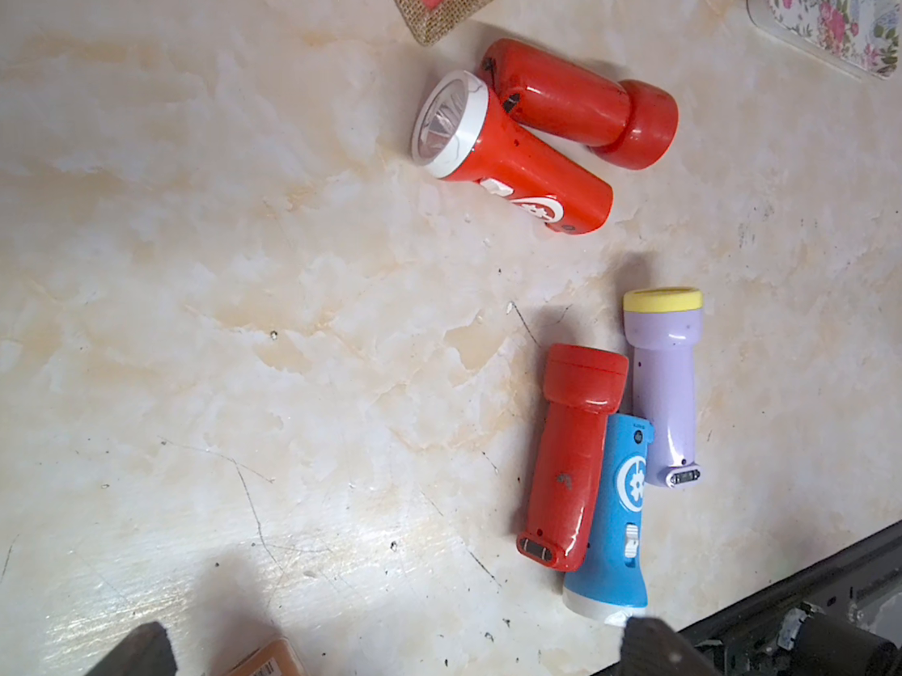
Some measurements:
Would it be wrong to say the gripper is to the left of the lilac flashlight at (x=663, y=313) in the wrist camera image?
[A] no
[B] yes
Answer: A
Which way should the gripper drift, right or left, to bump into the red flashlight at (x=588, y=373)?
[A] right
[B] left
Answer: A
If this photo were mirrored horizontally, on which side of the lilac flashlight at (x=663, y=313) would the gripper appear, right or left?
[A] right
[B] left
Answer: A
